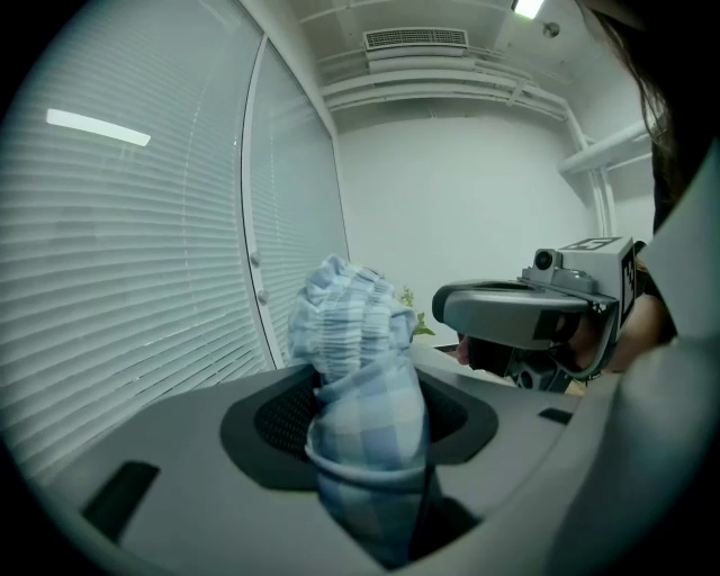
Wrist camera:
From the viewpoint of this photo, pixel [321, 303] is 8.5 cm away.
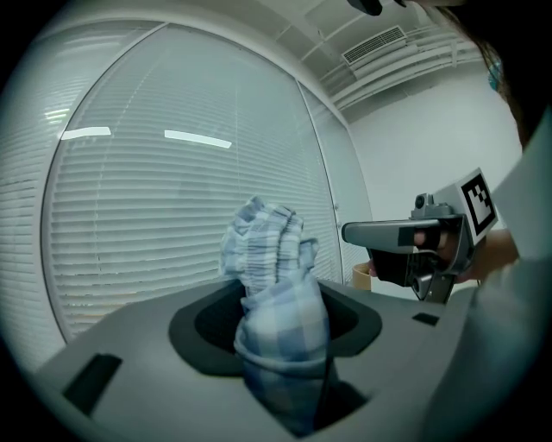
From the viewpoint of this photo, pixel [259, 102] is 45.3 cm away.
